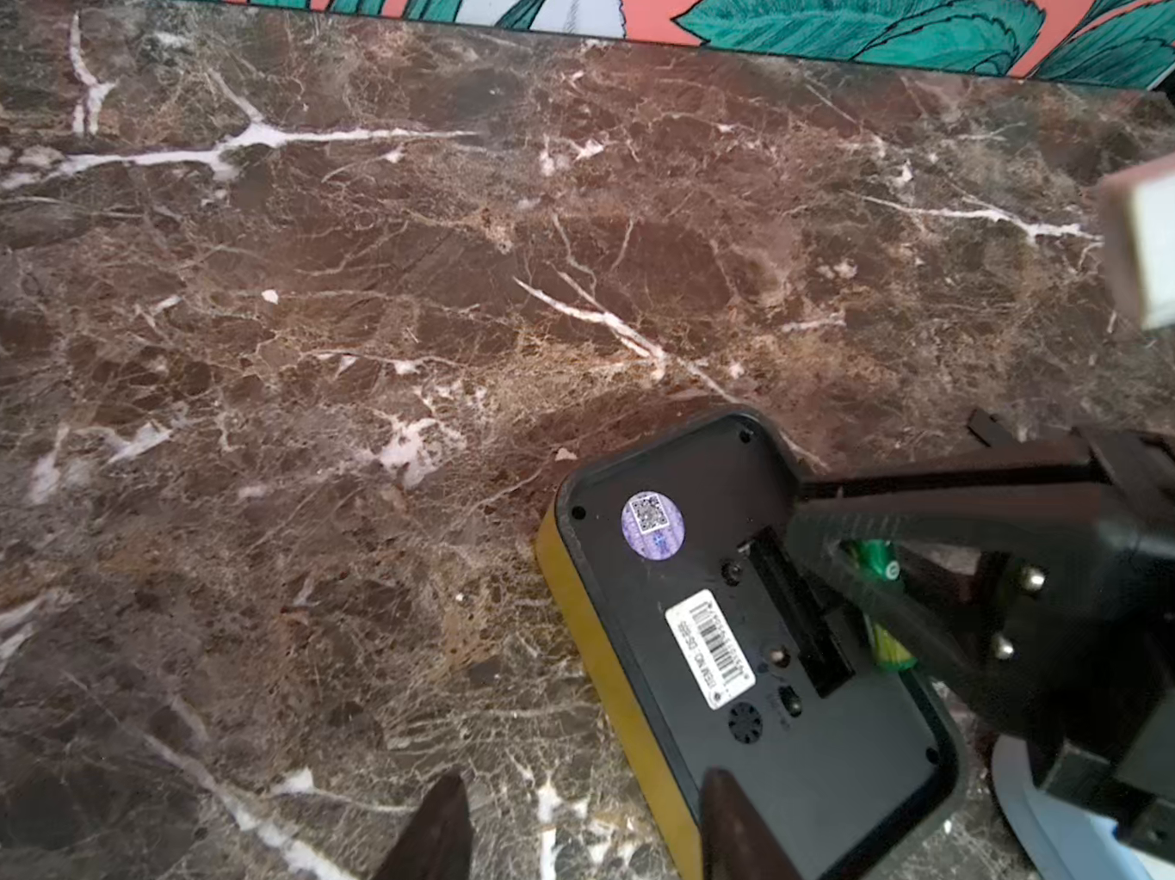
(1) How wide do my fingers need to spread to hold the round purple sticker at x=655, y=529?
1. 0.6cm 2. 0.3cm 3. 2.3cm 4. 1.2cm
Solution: 3.
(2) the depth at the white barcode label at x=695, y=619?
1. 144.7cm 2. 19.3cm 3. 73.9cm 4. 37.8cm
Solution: 2.
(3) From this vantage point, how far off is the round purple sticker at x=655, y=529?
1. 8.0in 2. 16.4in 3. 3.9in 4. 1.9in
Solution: 1.
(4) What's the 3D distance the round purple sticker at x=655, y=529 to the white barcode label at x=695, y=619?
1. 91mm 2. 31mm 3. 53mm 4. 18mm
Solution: 2.
